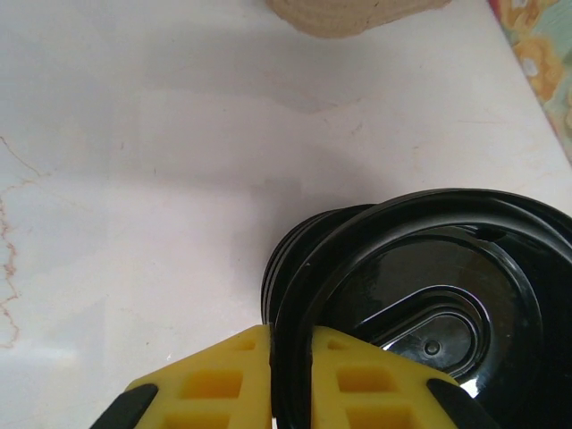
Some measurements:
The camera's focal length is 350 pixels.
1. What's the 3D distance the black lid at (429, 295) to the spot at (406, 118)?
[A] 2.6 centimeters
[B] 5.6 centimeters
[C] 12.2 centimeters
[C]
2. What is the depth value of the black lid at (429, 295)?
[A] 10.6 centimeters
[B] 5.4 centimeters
[A]
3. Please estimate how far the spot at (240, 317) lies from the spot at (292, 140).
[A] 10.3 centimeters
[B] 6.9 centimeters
[A]
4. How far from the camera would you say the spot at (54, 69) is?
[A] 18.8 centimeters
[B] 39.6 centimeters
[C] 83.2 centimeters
[A]
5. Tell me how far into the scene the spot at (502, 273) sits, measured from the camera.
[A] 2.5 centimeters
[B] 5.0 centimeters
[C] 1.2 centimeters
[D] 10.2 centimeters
[D]
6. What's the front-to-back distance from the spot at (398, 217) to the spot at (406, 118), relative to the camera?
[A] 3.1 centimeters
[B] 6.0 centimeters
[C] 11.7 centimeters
[C]
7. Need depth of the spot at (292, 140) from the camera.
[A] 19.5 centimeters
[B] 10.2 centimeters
[A]
